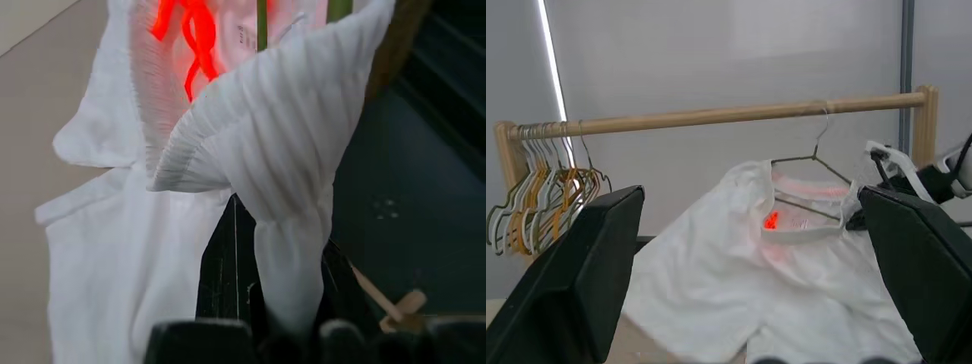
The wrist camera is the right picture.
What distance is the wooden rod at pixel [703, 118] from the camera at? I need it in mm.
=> 616 mm
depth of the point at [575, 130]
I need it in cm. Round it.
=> 60 cm
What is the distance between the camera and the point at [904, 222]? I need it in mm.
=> 83 mm
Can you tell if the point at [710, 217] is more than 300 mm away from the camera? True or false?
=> true
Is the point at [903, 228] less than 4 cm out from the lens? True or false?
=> false
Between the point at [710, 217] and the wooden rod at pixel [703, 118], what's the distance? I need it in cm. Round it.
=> 21 cm
